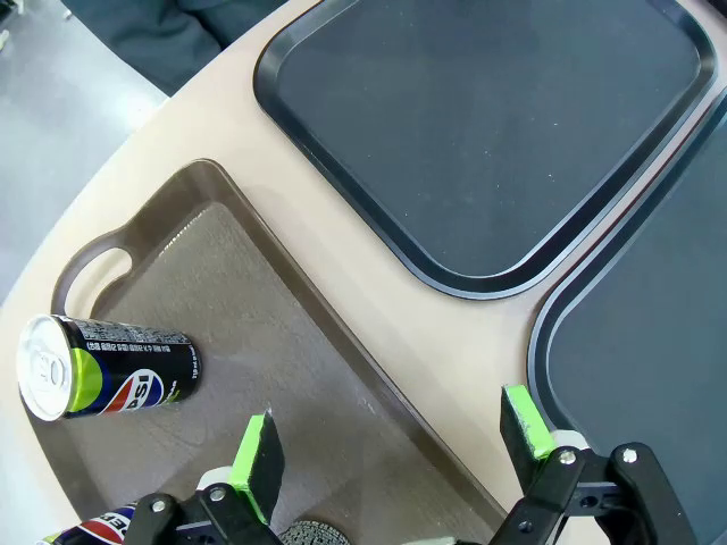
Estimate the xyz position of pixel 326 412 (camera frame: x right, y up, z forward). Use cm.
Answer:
(-2.2, -8.2, 24.1)

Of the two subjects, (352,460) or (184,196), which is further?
(184,196)

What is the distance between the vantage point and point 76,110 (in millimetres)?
1143

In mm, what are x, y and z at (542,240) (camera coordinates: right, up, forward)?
(108, 23, 233)

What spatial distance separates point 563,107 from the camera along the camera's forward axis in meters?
0.240

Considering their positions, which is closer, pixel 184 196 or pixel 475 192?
pixel 475 192

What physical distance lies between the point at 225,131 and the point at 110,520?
0.283m

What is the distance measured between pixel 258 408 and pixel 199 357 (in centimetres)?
5.4

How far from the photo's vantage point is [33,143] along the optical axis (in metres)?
1.174

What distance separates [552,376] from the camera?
8.69 inches

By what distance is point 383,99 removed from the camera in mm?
262

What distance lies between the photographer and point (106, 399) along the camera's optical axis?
0.553 ft

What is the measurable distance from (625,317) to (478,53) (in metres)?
0.203

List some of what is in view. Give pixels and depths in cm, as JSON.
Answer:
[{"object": "brown tray", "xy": [228, 295], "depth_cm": 26.3}]

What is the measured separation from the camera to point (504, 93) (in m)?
0.248

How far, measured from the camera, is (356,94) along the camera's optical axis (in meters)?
0.266

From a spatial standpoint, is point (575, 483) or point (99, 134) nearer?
point (575, 483)

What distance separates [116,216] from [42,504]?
310 mm
